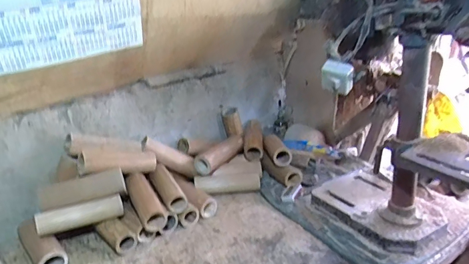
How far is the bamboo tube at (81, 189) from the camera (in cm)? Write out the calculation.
Edges: (38, 200), (124, 179)
Real span: about 20.0 cm
Span in the image = sqrt((124 - 38)^2 + (200 - 179)^2) = 89 px
Focal length: about 380 px
Depth = focal length * real span / span in the image = 380 * 20.0 / 89 = 85.4 cm
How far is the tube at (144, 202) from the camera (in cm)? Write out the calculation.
Edges: (131, 173), (160, 231)
Real span: about 15.1 cm
Span in the image = sqrt((160 - 131)^2 + (231 - 173)^2) = 65 px
Depth = focal length * real span / span in the image = 380 * 15.1 / 65 = 88.3 cm
